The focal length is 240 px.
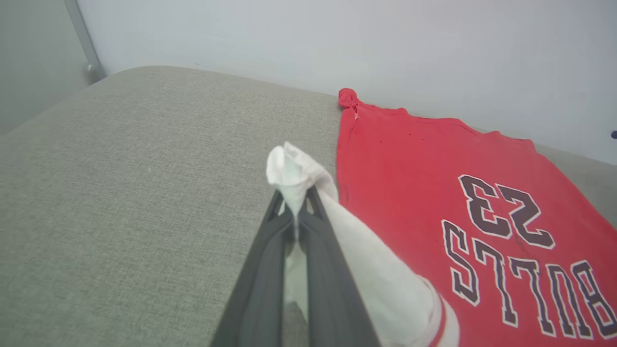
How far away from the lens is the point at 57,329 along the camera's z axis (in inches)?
5.16

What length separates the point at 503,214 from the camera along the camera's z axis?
24.9 cm

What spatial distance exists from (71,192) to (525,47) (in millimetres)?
777

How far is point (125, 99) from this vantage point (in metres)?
0.31

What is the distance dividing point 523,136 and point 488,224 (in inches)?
22.08

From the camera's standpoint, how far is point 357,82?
570mm

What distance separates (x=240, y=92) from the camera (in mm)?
363

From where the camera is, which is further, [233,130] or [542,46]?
[542,46]

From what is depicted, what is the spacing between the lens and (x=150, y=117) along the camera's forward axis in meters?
0.28

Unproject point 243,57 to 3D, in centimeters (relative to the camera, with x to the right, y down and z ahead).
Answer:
(-15.3, -26.1, 56.5)

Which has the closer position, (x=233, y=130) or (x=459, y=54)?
(x=233, y=130)

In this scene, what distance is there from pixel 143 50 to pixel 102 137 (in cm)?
46.6

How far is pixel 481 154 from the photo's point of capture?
0.34 metres

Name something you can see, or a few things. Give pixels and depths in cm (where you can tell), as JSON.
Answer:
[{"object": "white cloth", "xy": [294, 174]}, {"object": "pale wall", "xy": [338, 43], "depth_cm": 51.9}, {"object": "garment", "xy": [423, 164], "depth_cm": 28.9}]

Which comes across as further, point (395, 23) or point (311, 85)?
point (311, 85)

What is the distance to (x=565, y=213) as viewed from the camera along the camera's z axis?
269mm

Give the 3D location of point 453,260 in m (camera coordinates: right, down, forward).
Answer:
(0.126, 0.081, 0.199)

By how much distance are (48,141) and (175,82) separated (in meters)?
0.18
